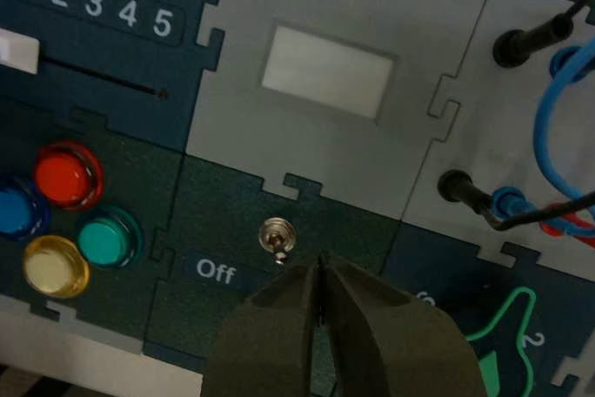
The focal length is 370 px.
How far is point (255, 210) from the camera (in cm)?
17.2
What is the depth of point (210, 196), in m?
0.172
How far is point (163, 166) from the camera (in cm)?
17.1
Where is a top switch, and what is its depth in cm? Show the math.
Pixel: (10, 48)
Edges: (3, 65), (13, 32)
Size in the image = sqrt((13 - 3)^2 + (65 - 32)^2) = 34 px
Real size: about 1.4 cm
Distance = focal length * real size / size in the image = 370 * 1.4 / 34 = 15.2 cm
